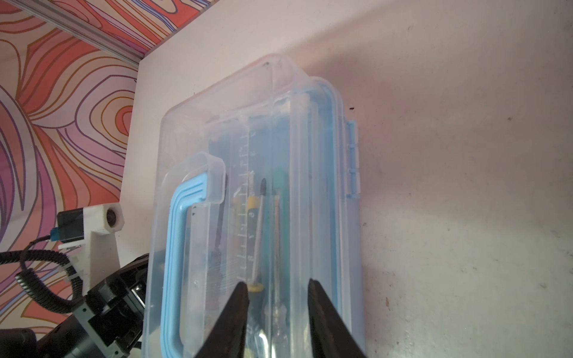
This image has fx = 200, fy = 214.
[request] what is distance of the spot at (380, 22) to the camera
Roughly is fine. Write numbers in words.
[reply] two hundred millimetres
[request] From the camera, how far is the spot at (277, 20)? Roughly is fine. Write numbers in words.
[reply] two hundred eighty-six millimetres
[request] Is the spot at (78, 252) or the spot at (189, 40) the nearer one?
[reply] the spot at (78, 252)
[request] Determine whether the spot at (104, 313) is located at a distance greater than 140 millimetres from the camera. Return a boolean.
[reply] true
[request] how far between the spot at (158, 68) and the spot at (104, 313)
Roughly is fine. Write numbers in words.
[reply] five hundred thirty-five millimetres
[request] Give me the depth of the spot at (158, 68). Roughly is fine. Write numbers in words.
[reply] five hundred twenty-six millimetres
